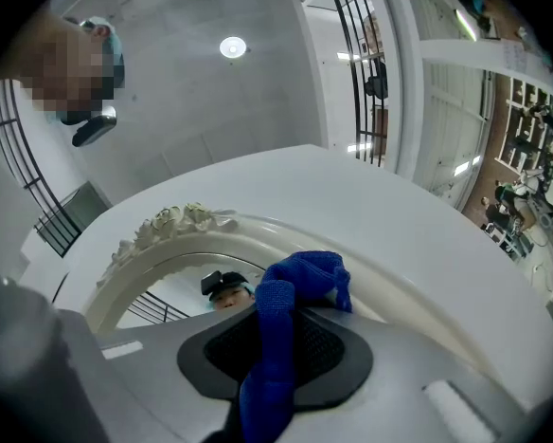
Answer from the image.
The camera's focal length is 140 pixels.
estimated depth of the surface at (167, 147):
2.85 metres
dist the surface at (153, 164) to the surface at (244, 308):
4.54 metres
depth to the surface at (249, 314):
0.08 metres
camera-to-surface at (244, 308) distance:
0.08 metres
